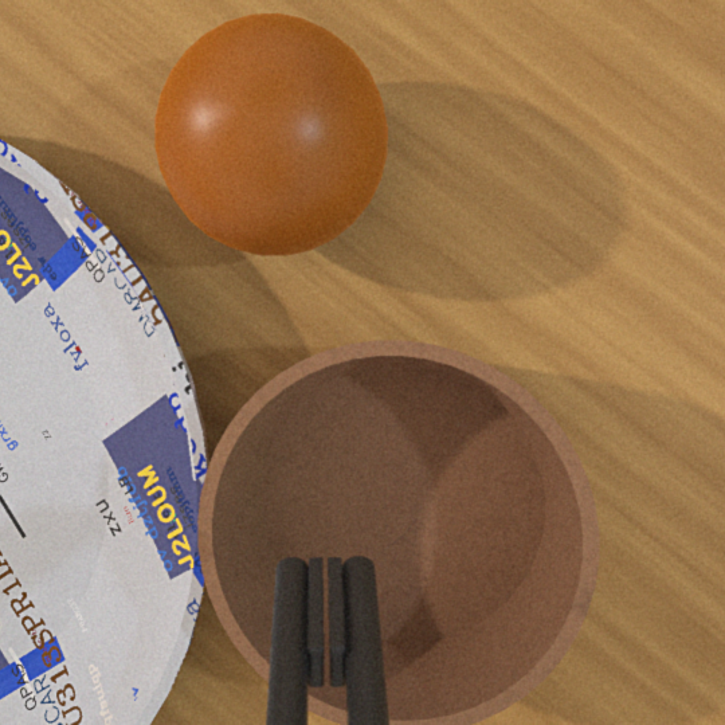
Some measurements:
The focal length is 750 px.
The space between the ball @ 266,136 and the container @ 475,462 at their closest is 0.026 meters.
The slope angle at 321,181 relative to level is 50 degrees.
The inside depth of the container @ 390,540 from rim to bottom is 0.035 meters.
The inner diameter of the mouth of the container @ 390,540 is 0.085 meters.
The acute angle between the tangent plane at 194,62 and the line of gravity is 51 degrees.
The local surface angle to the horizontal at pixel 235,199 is 37 degrees.
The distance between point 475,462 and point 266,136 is 0.102 meters.
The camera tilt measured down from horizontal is 83 degrees.
